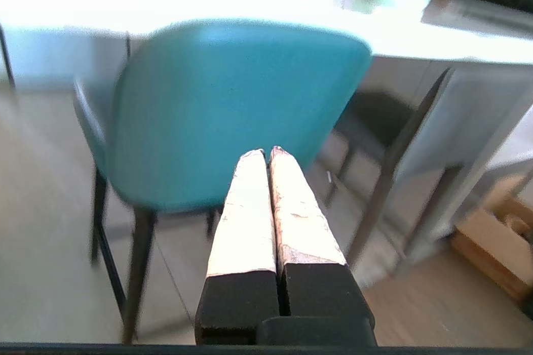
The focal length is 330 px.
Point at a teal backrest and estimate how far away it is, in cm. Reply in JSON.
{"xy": [234, 87], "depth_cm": 38.5}
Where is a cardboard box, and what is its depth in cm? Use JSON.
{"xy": [493, 247], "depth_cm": 127.6}
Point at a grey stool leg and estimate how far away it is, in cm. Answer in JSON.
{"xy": [383, 192], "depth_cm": 83.2}
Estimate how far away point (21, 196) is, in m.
1.24
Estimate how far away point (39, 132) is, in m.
1.60
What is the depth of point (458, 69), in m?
0.64
